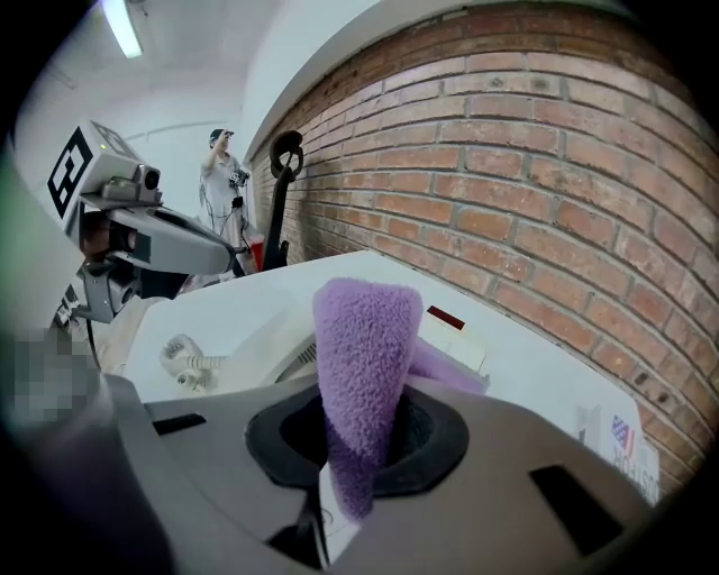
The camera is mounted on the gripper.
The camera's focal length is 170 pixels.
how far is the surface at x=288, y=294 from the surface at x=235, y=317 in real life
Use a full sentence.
The estimated distance from the surface at x=288, y=294 to the surface at x=235, y=317 is 0.101 metres.
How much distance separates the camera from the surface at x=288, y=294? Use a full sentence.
The distance between the lens and the surface at x=288, y=294 is 0.303 metres.
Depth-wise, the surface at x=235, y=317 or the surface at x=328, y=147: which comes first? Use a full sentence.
Of the two, the surface at x=235, y=317 and the surface at x=328, y=147, the one nearest the camera is the surface at x=235, y=317.
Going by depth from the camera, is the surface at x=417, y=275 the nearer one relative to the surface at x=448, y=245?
no
